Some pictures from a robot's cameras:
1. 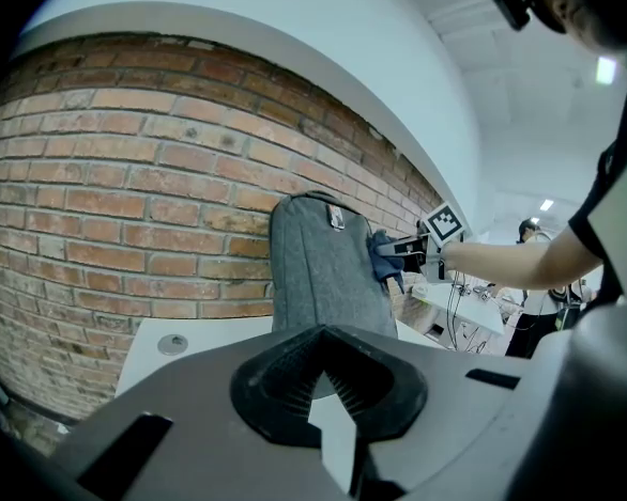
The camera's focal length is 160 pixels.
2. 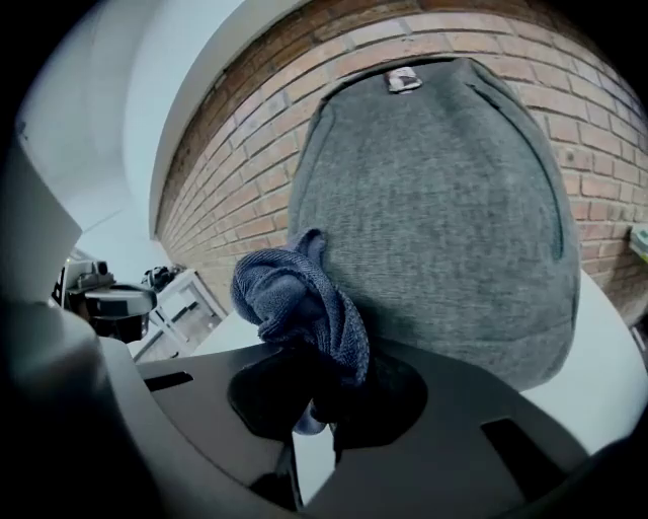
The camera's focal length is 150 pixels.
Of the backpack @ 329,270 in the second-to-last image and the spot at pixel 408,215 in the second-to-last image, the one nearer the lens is the backpack @ 329,270 in the second-to-last image.
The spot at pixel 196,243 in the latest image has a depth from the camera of 862 mm.
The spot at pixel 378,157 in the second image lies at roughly 101 mm from the camera.
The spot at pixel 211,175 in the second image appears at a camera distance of 485 mm.
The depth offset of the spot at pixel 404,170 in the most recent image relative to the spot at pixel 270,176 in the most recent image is -303 mm.
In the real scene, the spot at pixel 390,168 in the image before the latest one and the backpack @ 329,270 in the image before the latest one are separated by 562 mm, point to point.
